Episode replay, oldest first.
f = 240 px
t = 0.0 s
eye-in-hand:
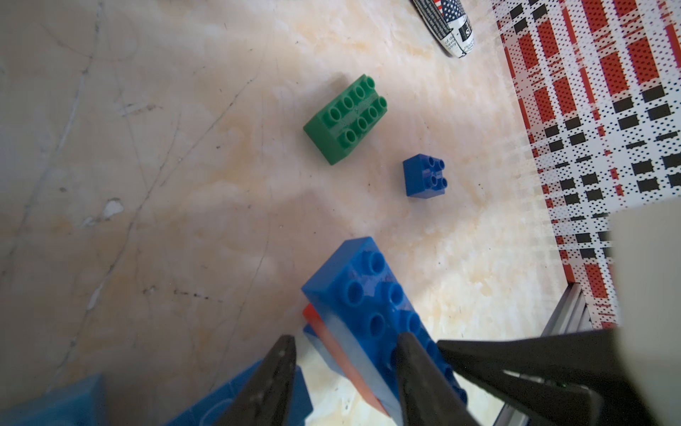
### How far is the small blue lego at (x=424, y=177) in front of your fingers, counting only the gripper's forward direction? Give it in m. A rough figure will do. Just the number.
0.13

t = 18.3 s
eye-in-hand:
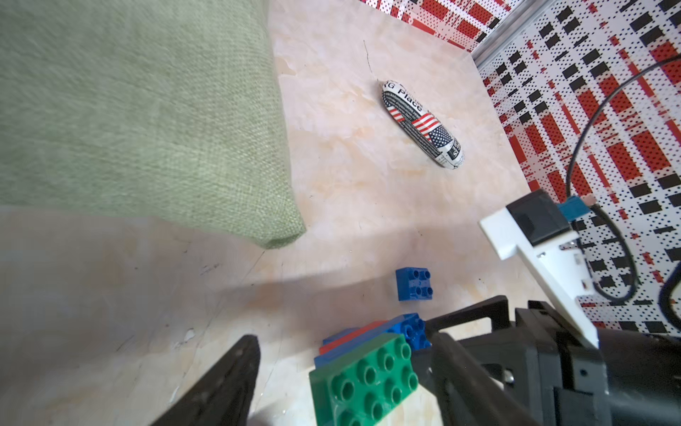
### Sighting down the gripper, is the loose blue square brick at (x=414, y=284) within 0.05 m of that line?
Nope

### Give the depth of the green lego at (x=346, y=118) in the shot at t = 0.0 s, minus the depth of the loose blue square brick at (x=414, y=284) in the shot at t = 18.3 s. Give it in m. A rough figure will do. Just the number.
-0.09

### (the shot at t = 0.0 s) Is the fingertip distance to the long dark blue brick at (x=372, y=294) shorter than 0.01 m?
Nope

